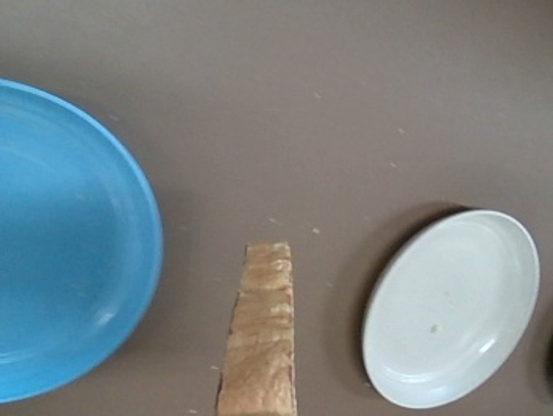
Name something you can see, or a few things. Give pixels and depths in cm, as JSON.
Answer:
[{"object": "slice", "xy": [261, 398], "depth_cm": 13.1}]

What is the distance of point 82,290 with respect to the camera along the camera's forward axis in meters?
0.40

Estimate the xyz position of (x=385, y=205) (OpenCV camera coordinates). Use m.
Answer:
(0.089, -0.001, 0.496)

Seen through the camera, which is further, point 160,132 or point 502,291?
point 502,291

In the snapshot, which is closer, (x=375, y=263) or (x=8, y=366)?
(x=8, y=366)

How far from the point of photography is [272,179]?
0.44 metres

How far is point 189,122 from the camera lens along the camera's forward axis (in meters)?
0.41

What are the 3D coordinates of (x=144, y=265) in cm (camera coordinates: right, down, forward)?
(-8.6, 3.8, 39.7)

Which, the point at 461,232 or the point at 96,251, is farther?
the point at 461,232

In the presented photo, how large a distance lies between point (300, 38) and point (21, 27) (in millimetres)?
173

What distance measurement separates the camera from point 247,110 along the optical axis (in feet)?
1.38

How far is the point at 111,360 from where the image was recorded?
1.413 feet

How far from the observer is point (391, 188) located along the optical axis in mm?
494

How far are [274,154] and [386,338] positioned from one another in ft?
0.67

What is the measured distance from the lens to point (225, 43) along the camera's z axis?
400 millimetres

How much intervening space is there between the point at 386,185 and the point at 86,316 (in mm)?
250

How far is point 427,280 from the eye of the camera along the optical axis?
0.53 m

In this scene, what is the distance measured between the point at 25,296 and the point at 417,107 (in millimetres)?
316
